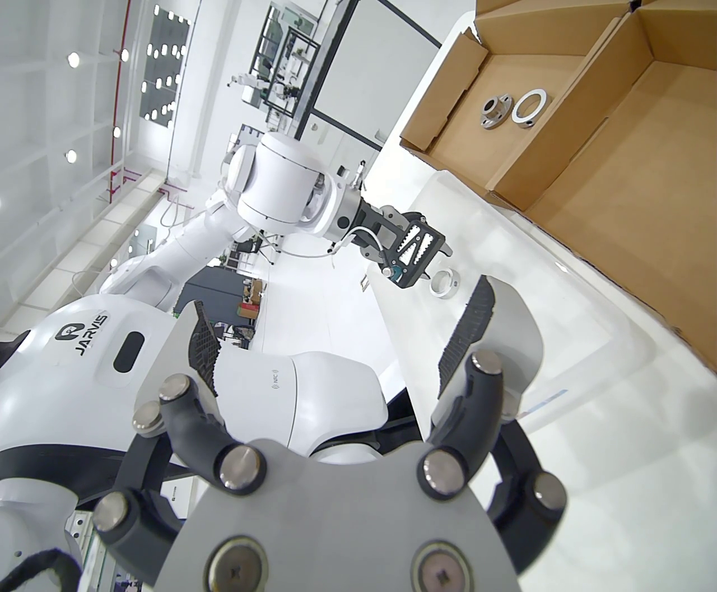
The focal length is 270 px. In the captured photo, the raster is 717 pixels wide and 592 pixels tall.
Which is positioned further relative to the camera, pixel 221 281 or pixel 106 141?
pixel 106 141

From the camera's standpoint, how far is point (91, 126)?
4.417 meters

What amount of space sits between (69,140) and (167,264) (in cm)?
592.6

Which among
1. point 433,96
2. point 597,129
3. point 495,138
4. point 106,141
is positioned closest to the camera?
point 597,129

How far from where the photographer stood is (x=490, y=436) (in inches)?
2.45

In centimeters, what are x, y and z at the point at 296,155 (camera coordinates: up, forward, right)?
(13.6, 28.3, -5.2)

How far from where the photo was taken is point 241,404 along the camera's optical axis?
42.3 cm

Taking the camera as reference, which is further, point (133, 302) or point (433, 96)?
point (433, 96)

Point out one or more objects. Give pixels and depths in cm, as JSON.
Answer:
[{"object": "flange", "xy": [496, 109], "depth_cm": 40.5}]

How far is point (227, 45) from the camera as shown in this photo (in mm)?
4849

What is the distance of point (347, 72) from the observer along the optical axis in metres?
0.864

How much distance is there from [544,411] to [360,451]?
0.302m

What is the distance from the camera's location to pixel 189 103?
5.265 m

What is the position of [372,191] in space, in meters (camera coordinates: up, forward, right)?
(0.273, 0.784, 0.078)

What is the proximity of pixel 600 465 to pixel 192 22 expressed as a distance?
7.252 m

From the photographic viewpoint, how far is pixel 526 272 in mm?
315

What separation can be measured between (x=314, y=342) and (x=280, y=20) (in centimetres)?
601.5

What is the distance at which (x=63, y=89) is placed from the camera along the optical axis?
361.6 cm
